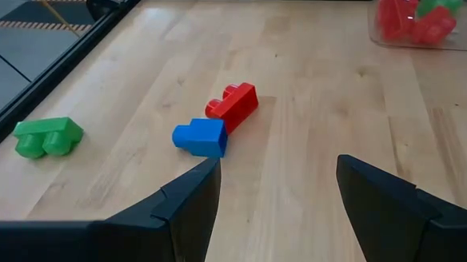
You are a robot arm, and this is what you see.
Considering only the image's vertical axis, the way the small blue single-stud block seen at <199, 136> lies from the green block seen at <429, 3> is down.
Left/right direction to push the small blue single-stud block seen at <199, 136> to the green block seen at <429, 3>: right.
